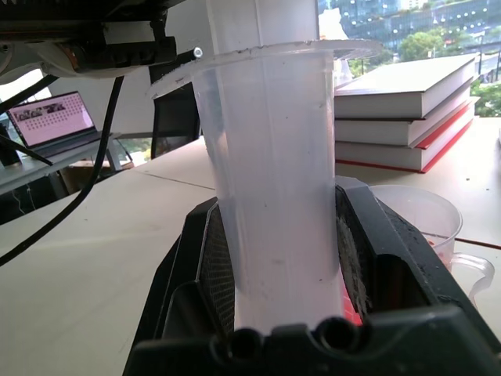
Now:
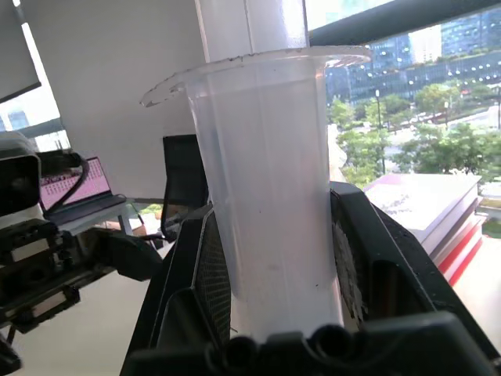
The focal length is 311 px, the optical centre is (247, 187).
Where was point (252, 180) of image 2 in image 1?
moved
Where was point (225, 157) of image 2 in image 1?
moved
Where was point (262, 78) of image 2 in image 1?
moved
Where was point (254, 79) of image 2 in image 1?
moved
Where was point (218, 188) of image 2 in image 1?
moved
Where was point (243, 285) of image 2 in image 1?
moved
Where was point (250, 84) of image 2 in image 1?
moved
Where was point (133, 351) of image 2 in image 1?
on the gripper
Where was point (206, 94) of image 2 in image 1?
moved
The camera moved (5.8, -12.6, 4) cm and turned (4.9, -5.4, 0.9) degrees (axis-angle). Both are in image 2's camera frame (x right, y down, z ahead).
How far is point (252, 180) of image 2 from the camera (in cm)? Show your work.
Same point in image 1: it moved, so can't triangulate
Depth by eye: about 7.8 cm
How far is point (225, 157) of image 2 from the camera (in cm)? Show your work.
Same point in image 1: it moved, so can't triangulate
Depth by eye: about 7.9 cm
